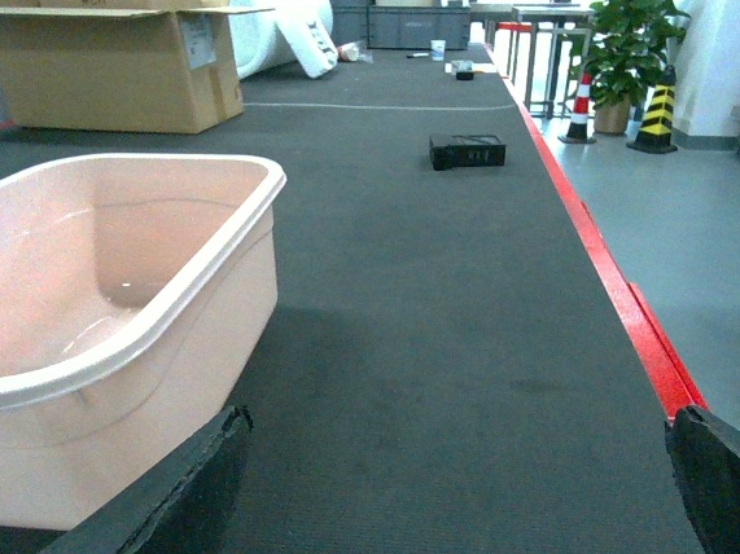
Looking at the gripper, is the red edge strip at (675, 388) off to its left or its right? Right for the red edge strip at (675, 388).
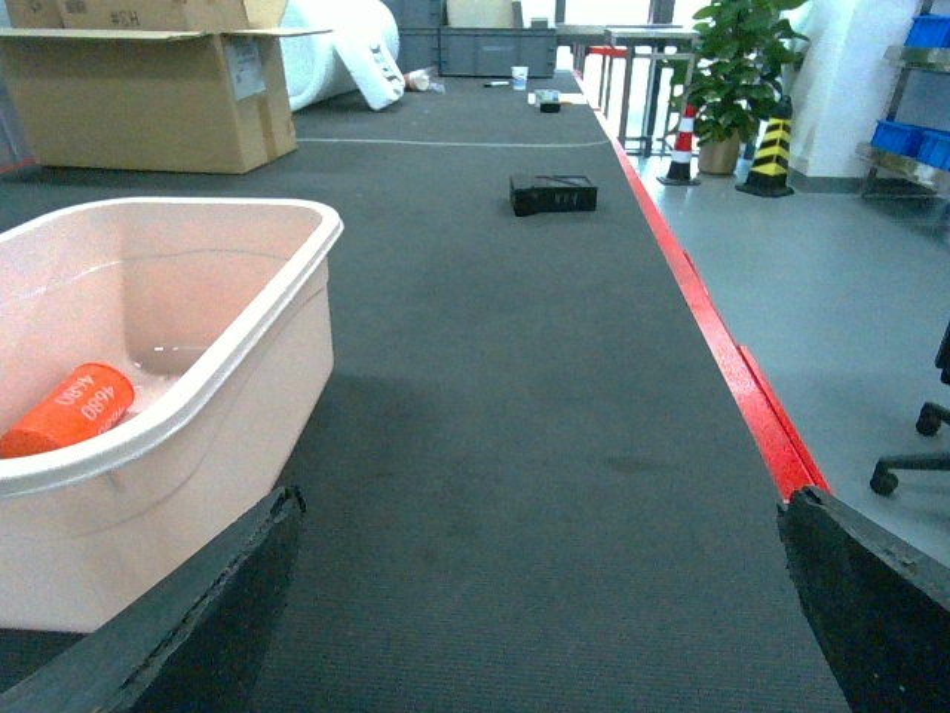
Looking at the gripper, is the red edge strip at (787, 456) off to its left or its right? Right for the red edge strip at (787, 456).
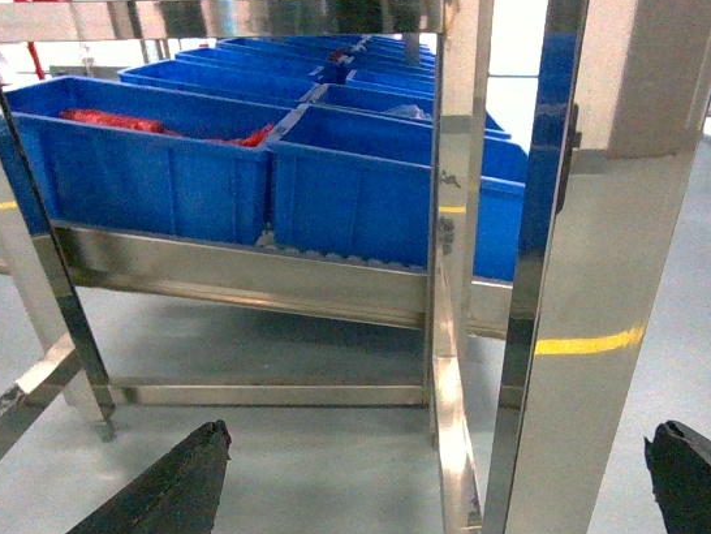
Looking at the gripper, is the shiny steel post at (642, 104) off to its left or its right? Right for the shiny steel post at (642, 104).
